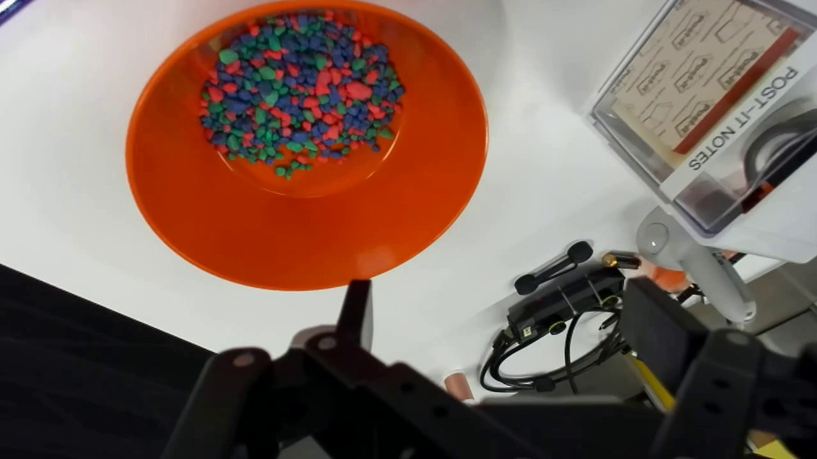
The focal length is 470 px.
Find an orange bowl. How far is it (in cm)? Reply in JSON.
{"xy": [310, 231], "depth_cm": 30.6}
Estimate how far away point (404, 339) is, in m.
0.51
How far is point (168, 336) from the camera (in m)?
1.45
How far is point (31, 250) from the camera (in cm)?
29.3
